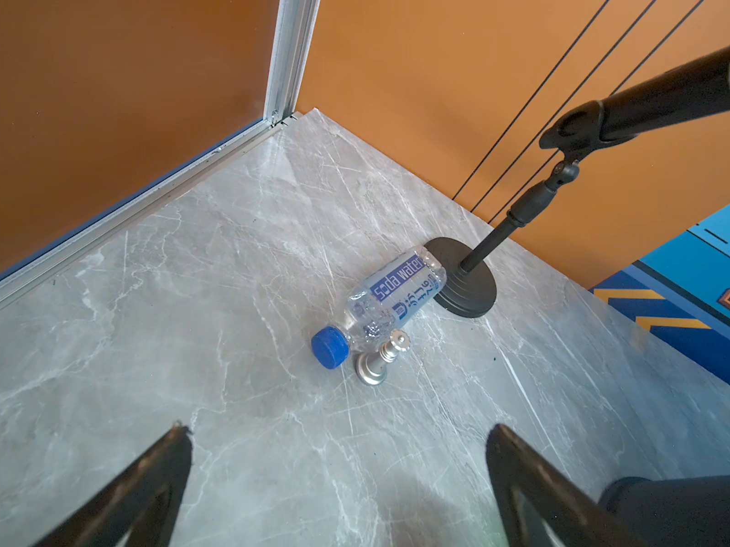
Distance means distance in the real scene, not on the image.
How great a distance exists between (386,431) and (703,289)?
546mm

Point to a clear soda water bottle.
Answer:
(391, 295)

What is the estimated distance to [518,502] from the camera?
89 millimetres

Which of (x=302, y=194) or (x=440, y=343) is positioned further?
(x=302, y=194)

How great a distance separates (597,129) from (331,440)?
0.322 metres

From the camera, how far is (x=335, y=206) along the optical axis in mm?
414

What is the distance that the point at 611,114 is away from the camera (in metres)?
0.254

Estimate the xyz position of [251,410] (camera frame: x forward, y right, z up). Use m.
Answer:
(0.241, -0.092, -0.103)

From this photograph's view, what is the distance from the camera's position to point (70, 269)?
0.781ft

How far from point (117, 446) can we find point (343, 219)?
307mm

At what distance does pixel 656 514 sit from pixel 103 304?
496 mm

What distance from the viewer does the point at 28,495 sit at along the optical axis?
0.167 metres

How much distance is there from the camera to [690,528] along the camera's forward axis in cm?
26.4

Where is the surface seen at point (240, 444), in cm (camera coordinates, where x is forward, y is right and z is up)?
(22.6, -9.5, -12.0)

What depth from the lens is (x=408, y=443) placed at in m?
0.281

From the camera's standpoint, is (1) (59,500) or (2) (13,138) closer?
(1) (59,500)

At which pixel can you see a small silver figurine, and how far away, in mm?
(375, 363), 280 mm

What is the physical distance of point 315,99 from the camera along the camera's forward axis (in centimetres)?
52.4

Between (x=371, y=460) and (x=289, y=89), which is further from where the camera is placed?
(x=289, y=89)
